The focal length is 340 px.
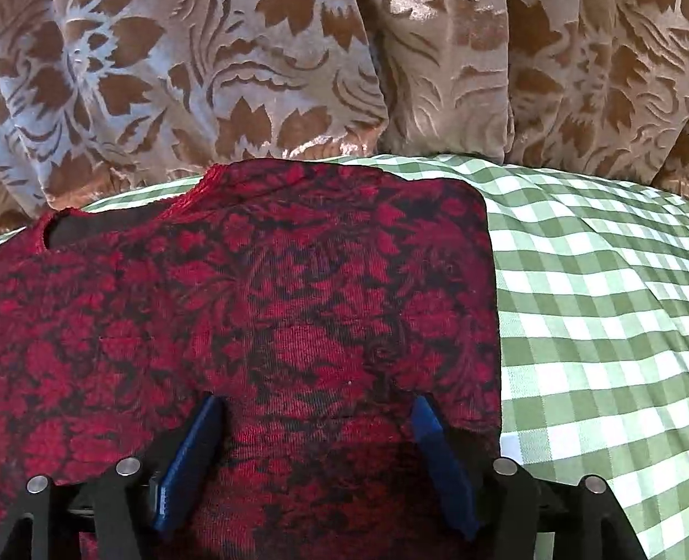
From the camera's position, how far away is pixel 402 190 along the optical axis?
0.482ft

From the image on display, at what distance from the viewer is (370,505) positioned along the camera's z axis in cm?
8.1

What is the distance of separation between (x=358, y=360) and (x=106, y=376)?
100mm

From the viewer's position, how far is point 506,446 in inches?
4.08

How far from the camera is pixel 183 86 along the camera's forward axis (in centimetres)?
22.3

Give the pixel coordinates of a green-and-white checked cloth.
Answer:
[621, 334]

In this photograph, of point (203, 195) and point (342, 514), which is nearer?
point (342, 514)

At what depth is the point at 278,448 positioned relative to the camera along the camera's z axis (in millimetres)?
95

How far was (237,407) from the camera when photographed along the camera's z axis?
4.09 inches

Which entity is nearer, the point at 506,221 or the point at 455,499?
the point at 455,499

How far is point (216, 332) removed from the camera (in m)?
0.118

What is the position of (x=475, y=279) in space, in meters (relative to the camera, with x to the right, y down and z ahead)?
(0.050, -0.001, 0.124)

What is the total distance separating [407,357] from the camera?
112 millimetres

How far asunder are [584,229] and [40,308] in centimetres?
31.6

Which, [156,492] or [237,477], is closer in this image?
[156,492]

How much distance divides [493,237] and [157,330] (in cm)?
17.4

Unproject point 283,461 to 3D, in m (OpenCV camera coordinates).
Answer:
(-0.018, 0.055, 0.092)

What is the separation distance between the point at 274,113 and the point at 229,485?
0.919 ft
